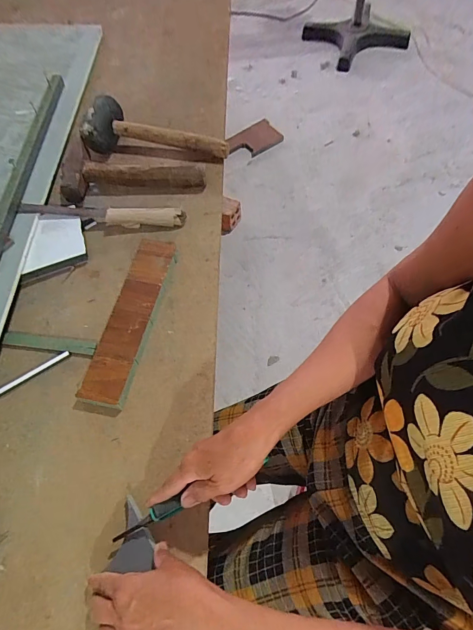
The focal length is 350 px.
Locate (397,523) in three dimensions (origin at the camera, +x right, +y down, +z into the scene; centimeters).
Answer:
(14.6, 19.0, 28.6)

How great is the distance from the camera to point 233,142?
156.2cm

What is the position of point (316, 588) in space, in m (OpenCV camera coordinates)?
(0.091, 0.312, 0.346)

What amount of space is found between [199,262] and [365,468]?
0.39 meters

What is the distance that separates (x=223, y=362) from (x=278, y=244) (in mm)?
483

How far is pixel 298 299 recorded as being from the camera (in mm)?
1184

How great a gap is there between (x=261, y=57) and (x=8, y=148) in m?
1.50

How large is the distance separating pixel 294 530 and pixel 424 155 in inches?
57.20

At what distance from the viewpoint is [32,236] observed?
586 mm

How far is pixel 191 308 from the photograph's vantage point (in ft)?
1.75

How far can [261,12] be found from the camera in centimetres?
199.7

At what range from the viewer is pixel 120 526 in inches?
14.61

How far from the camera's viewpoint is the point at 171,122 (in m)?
0.79

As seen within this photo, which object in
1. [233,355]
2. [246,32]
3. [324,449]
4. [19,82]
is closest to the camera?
[324,449]

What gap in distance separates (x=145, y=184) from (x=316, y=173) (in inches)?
38.21

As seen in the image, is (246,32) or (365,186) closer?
(365,186)

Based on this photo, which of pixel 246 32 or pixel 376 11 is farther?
pixel 246 32

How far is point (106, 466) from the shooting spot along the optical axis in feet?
1.37

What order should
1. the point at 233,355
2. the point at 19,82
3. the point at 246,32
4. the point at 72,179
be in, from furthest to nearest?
the point at 246,32, the point at 233,355, the point at 19,82, the point at 72,179

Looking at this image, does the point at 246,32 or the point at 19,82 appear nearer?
the point at 19,82

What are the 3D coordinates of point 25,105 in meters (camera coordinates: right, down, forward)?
(-0.385, -0.364, 0.752)

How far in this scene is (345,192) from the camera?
138.7cm

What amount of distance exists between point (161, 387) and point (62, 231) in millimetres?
309
